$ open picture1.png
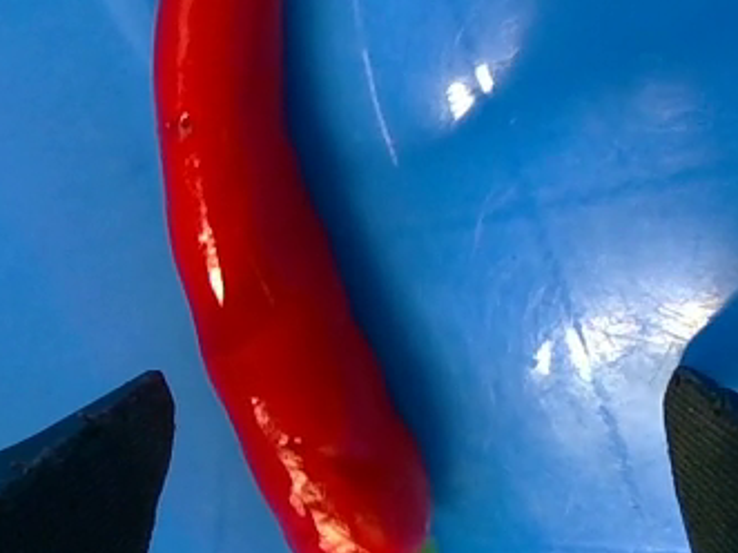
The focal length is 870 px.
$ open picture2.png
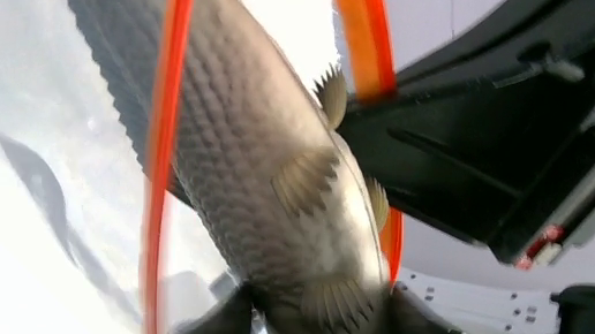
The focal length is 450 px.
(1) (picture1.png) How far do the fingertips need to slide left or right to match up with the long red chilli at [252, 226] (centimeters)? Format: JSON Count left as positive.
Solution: {"left_cm": 2.8}
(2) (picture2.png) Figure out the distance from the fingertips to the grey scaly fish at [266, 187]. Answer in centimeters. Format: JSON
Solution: {"result_cm": 4.8}
